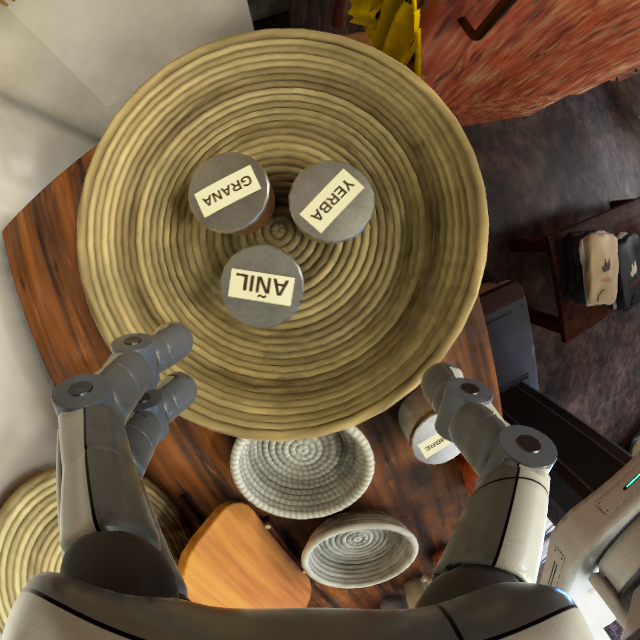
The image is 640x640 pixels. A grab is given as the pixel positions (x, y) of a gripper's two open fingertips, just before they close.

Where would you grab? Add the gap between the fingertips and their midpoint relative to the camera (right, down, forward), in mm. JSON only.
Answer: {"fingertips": [[282, 188], [376, 226]], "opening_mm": 88, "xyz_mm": [8, -97, 259]}

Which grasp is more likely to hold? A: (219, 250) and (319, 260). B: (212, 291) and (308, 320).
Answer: B

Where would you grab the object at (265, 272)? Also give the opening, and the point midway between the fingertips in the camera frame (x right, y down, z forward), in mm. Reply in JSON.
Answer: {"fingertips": [[232, 251], [306, 307]], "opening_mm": 82, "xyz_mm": [-44, -35, 270]}

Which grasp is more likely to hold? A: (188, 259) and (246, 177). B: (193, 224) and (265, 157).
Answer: B

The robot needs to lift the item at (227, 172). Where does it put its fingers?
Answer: [[205, 237], [268, 160]]

